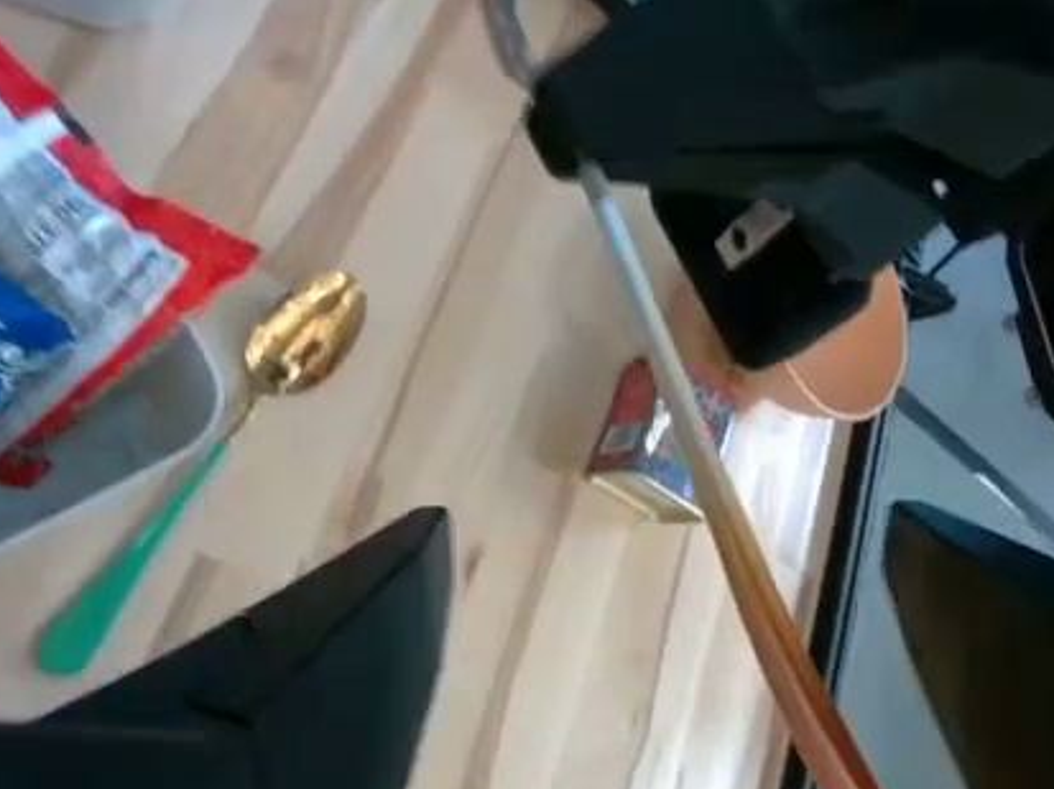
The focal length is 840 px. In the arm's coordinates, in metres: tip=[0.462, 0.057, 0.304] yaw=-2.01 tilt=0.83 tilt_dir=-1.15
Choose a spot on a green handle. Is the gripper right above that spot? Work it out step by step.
Green handle: at (139, 570)
Going straight down, the gripper lands at: (206, 585)
Gap right in the picture ≈ -0.027 m
Gap up in the picture ≈ 0.005 m
Picture right, in the arm's axes = (cos(yaw), sin(yaw)) = (cos(-2.01), sin(-2.01)) = (-0.425, -0.905)
Picture up, in the arm's axes = (-sin(yaw), cos(yaw)) = (0.905, -0.425)
Move = gap right * picture right + gap up * picture up = -0.027 * (-0.425, -0.905) + 0.005 * (0.905, -0.425) = (0.016, 0.022) m
Target = tip + move = (0.462, 0.057) + (0.016, 0.022) = (0.478, 0.079) m
Length of the move = sqrt(0.016^2 + 0.022^2) = 0.027 m
Lined up (within 0.02 m)? 0.027 >= 0.02, so no
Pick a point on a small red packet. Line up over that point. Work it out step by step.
Small red packet: at (652, 448)
Going straight down, the gripper lands at: (206, 585)
Gap right in the picture ≈ 0.214 m
Gap up in the picture ≈ 0.079 m
Picture right, in the arm's axes = (cos(yaw), sin(yaw)) = (cos(-2.01), sin(-2.01)) = (-0.425, -0.905)
Picture up, in the arm's axes = (-sin(yaw), cos(yaw)) = (0.905, -0.425)
Move = gap right * picture right + gap up * picture up = 0.214 * (-0.425, -0.905) + 0.079 * (0.905, -0.425) = (-0.019, -0.227) m
Target = tip + move = (0.462, 0.057) + (-0.019, -0.227) = (0.443, -0.170) m
Length of the move = sqrt((-0.019)^2 + (-0.227)^2) = 0.228 m
Already lined up (within 0.02 m)? 0.228 >= 0.02, so no
